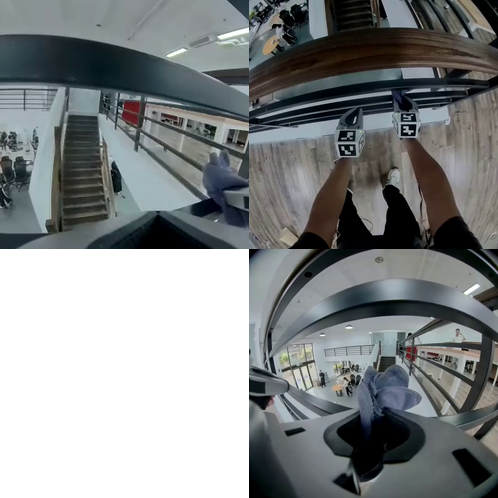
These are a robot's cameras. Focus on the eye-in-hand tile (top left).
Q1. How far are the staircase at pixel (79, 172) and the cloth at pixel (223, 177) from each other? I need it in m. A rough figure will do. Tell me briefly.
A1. approx 4.5 m

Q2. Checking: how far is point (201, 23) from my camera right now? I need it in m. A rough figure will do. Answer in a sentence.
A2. That's 3.2 m.

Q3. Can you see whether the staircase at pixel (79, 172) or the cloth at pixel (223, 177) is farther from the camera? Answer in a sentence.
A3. The staircase is deeper.

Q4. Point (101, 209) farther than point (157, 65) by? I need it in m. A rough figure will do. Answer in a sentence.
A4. Depth difference is 3.3 m.

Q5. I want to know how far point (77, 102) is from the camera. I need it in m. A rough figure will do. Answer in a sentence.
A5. Its depth is about 7.4 m.

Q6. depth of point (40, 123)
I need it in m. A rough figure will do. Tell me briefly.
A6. Roughly 5.6 m.

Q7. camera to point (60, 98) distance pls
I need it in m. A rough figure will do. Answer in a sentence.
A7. I'd estimate 4.7 m.

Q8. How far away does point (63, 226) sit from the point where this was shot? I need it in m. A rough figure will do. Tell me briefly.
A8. 2.9 m from the camera.

